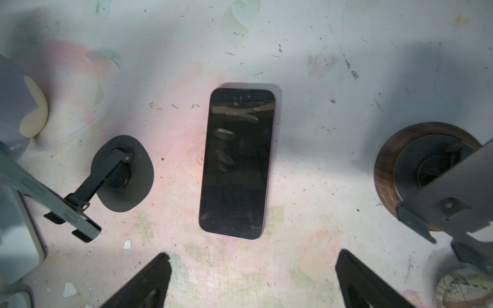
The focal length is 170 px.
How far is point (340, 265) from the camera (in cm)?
8.8
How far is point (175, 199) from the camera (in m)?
0.20
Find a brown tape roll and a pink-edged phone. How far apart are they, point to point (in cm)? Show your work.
Brown tape roll: at (385, 172), depth ~ 16.3 cm
Pink-edged phone: at (237, 162), depth ~ 18.2 cm
Offset in the image plane ~ 13.9 cm
Depth offset = 18.2 - 16.3 = 1.9 cm
Distance = sqrt(offset in the image plane**2 + depth offset**2) = sqrt(13.9**2 + 1.9**2) = 14.0 cm
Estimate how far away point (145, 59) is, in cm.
21.1
